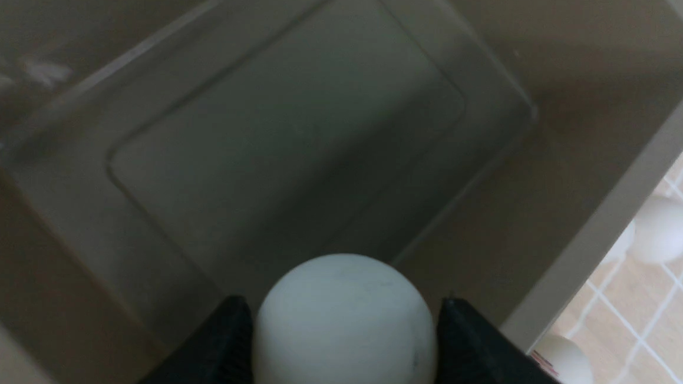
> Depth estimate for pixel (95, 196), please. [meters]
0.241
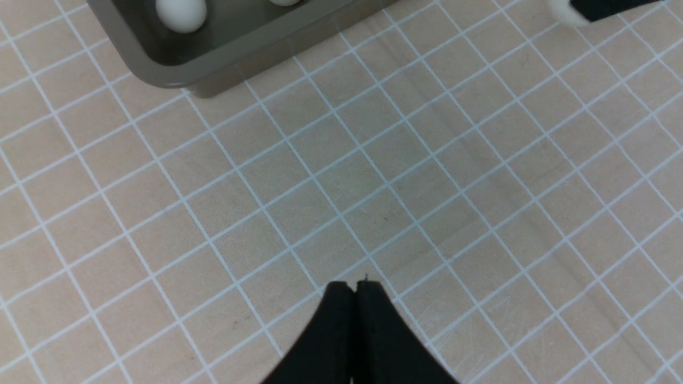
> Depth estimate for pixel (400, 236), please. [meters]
0.384
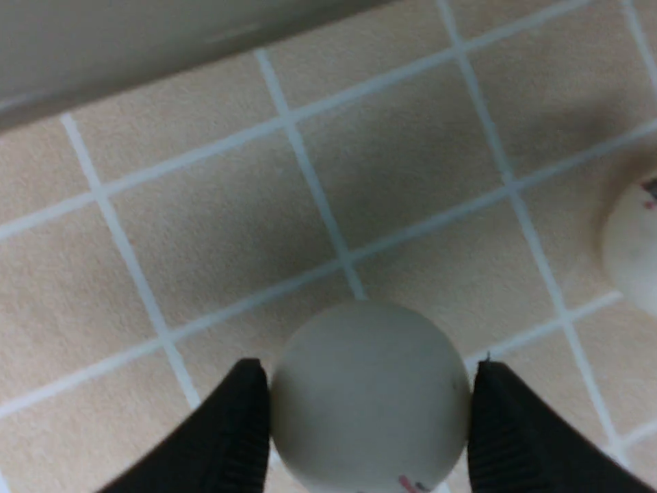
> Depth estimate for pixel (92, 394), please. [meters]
0.149
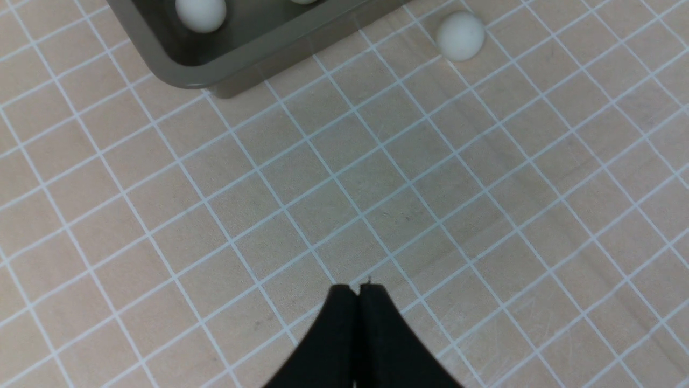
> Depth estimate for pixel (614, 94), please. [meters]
0.425
